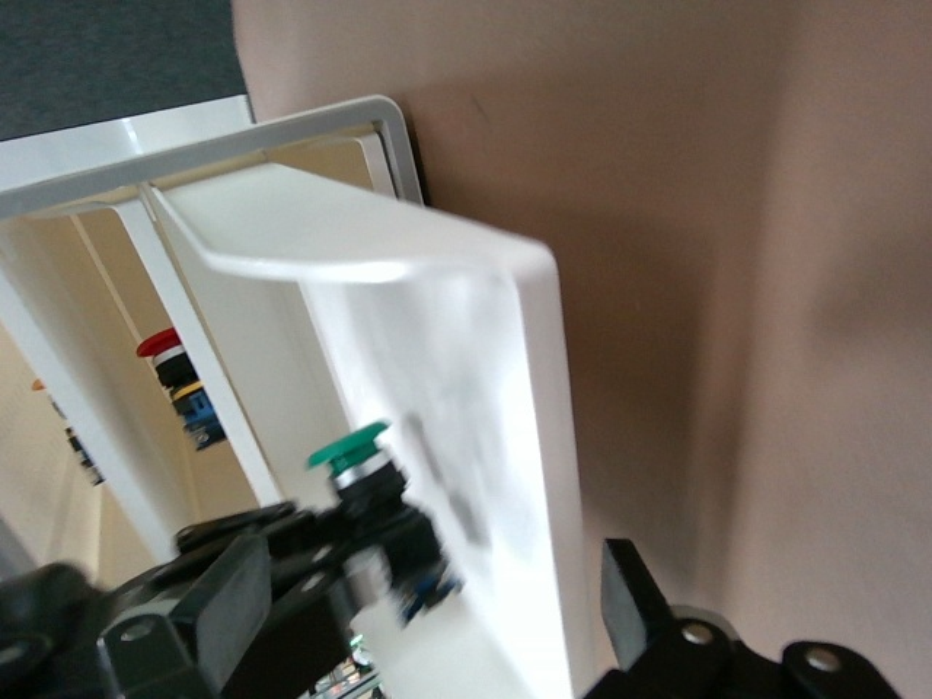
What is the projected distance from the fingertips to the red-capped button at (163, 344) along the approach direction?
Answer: Ignoring sideways offset, the red-capped button at (163, 344) is ahead of the fingertips along the tool axis by 19 centimeters.
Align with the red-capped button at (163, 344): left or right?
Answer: With respect to the fingers, the red-capped button at (163, 344) is located on the left.
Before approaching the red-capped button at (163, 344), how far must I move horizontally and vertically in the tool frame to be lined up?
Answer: The in-plane displacement from the gripper axis to the red-capped button at (163, 344) amounts to 18 centimeters to the left and 5 centimeters up.
